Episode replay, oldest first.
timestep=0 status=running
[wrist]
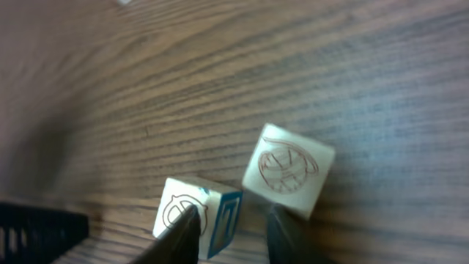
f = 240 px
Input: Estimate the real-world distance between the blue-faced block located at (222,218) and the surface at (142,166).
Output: Roughly 7.5 cm in a straight line.
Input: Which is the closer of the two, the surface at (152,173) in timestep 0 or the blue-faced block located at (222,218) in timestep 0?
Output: That's the blue-faced block located at (222,218) in timestep 0.
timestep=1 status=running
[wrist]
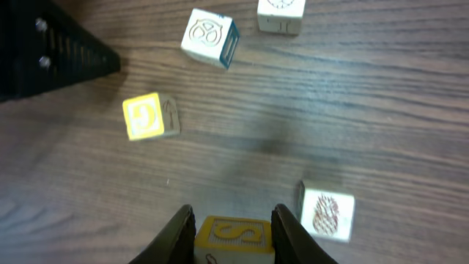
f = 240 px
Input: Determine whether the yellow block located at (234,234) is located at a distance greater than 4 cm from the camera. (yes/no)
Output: yes
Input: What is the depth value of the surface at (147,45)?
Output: About 20.5 cm from the camera.
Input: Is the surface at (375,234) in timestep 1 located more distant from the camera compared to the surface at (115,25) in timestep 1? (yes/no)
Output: no
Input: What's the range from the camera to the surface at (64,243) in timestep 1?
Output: Roughly 22.3 cm.
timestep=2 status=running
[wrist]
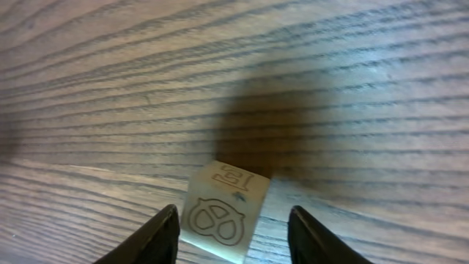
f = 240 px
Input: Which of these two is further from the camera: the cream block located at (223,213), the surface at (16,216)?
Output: The surface at (16,216), I'd say.
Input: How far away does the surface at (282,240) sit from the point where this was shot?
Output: 11.8 cm.
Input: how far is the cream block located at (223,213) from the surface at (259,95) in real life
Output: About 5.6 cm, straight-line.
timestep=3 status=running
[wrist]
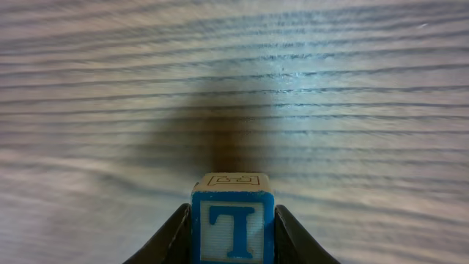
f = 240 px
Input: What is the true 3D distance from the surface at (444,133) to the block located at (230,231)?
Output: Somewhere around 11.9 cm.
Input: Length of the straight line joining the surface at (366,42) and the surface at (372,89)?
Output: Somewhere around 2.3 cm.
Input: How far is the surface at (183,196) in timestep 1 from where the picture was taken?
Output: I'd say 19.9 cm.
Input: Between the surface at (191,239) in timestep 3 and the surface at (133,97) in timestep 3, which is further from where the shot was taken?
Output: The surface at (133,97) in timestep 3 lies farther out.
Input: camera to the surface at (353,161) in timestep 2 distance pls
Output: 10.6 cm.
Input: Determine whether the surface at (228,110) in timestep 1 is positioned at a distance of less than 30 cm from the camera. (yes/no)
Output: yes
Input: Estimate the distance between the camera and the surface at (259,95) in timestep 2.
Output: Estimated at 11.4 cm.
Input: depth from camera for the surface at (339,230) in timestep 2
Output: Maybe 11.1 cm.
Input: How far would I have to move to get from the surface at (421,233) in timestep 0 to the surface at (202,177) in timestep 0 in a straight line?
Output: I'd say 10.7 cm.
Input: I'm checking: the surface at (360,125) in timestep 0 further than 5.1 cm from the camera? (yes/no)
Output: yes
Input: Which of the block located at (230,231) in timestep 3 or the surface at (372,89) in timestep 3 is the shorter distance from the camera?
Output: Going with the block located at (230,231) in timestep 3.
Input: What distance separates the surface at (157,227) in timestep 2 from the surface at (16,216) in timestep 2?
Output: My estimate is 16.6 cm.
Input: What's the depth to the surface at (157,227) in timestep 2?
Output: The camera is 7.2 cm from the surface at (157,227) in timestep 2.
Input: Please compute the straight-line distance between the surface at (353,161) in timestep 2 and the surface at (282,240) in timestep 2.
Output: About 5.2 cm, straight-line.
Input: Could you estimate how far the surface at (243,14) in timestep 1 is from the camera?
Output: About 18.9 cm.
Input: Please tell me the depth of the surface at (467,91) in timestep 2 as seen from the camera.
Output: It's 9.2 cm away.
